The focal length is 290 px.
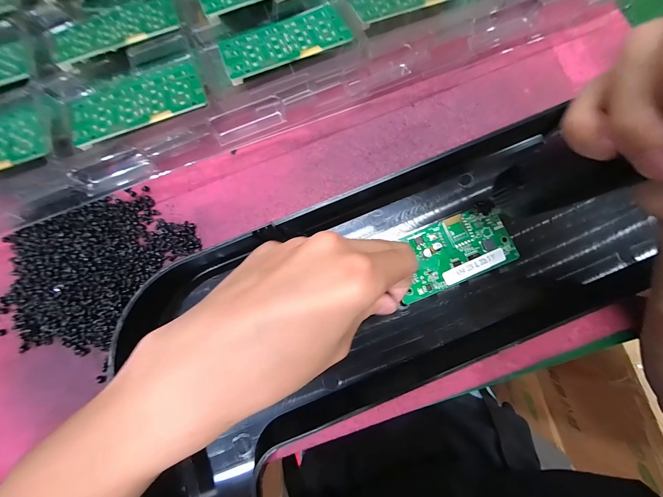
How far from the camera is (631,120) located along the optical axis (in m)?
0.10

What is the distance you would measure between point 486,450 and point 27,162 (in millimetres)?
499

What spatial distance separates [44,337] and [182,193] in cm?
15.3

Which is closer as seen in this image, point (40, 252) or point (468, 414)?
point (40, 252)

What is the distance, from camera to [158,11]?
0.23m

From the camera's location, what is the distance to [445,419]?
35.8 centimetres

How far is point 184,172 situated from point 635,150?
278 mm

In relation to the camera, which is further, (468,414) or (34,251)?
(468,414)

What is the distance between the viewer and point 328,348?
125 millimetres

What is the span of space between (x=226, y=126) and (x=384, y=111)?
13.4 centimetres

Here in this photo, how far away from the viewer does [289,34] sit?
0.22 metres

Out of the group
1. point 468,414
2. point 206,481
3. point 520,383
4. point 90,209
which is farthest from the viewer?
point 520,383

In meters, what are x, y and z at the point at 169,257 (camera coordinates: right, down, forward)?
(-0.132, 0.007, 0.233)

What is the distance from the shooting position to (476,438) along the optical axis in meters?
0.33

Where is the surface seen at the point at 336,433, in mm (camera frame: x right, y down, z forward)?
(4, 133, 206)

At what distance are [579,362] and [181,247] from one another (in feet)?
2.22

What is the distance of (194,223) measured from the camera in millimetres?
238

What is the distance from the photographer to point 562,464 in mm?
636

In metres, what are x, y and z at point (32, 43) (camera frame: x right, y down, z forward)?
(-0.245, -0.168, 0.234)

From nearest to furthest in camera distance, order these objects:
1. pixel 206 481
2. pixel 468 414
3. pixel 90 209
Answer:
1. pixel 206 481
2. pixel 90 209
3. pixel 468 414

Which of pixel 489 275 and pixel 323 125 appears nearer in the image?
pixel 489 275

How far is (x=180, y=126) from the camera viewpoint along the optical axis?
20.5 centimetres

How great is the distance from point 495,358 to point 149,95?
12.61 inches
